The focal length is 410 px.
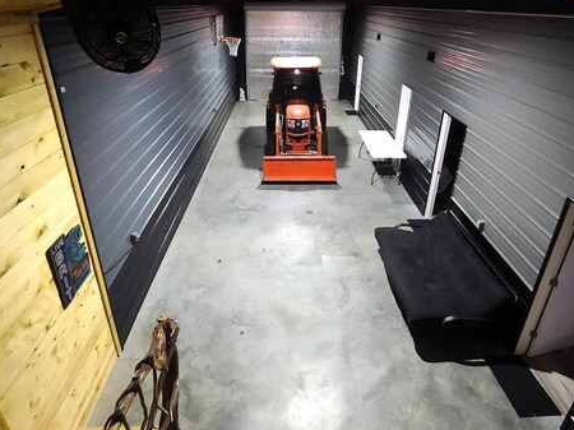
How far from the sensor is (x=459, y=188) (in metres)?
5.91

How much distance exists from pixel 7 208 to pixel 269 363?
2797 mm

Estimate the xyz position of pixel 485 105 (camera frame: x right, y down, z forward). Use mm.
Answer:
(2461, -1351, 5119)

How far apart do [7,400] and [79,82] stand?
2.69m

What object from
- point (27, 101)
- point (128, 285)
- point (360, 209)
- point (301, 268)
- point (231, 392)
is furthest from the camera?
point (360, 209)

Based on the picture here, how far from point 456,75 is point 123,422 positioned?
5.94 meters

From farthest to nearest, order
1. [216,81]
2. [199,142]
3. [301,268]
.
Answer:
[216,81]
[199,142]
[301,268]

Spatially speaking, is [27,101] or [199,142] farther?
[199,142]

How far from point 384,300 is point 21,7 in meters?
4.57

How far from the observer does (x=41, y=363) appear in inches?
125

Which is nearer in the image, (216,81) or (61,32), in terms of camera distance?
(61,32)

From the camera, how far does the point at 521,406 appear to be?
150 inches

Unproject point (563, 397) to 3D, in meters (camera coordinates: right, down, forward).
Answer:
(2.70, 1.79, 3.87)

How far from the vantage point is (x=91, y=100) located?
4124 millimetres

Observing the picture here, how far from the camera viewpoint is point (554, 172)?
3777 millimetres

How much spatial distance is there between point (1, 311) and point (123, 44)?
6.55 ft

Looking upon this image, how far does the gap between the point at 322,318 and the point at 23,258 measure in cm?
318

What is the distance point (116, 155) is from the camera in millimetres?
4687

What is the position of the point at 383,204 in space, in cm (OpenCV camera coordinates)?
(180, -18, 766)

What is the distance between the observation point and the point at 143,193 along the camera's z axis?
5489mm

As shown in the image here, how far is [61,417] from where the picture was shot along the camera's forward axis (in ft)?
11.2

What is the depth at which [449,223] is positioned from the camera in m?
5.88

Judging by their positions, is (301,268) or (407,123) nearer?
(301,268)
